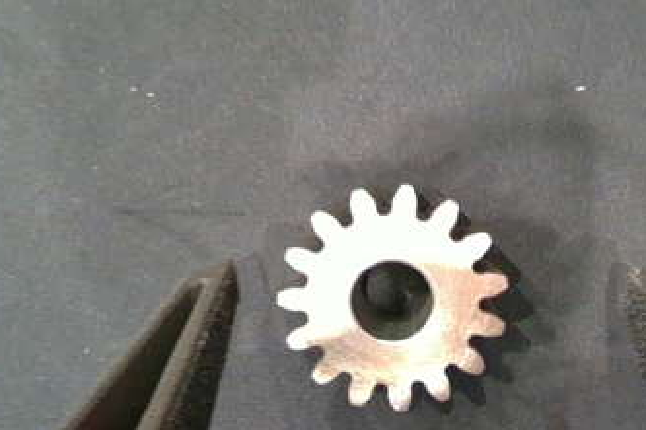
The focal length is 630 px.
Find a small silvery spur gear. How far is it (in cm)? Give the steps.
Position in the image: (388, 339)
Endpoints: (323, 351), (475, 233)
Size in pixels = sqrt((475 - 323)^2 + (351 - 233)^2) = 192 px
Actual size: about 3.4 cm
Depth = focal length * actual size / size in pixels = 630 * 3.4 / 192 = 11.2 cm
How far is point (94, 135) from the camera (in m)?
0.135
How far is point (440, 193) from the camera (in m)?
0.134
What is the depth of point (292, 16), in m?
0.129
